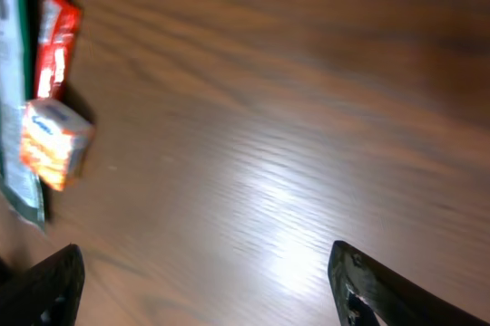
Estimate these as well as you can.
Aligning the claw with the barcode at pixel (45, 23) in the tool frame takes 13.0 centimetres to the left and 7.5 centimetres up.
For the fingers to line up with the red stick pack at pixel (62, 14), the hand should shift 11.1 centimetres to the left.
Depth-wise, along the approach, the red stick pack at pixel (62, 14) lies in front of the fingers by 18.6 centimetres.
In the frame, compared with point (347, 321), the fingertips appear higher.
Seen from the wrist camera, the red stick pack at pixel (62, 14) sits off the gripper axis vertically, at 8.1 centimetres up.
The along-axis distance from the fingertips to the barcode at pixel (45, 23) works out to 19.5 centimetres.
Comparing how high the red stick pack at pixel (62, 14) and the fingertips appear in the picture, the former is higher.
